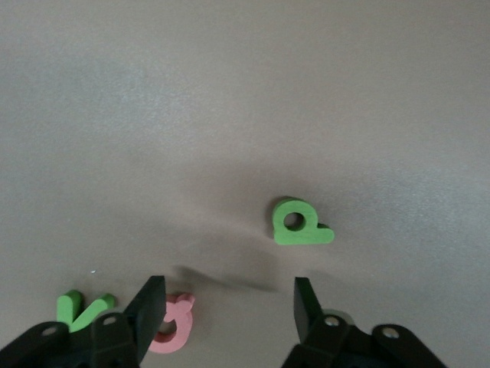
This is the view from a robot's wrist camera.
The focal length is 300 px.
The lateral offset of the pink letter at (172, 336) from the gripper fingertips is 3 cm left.
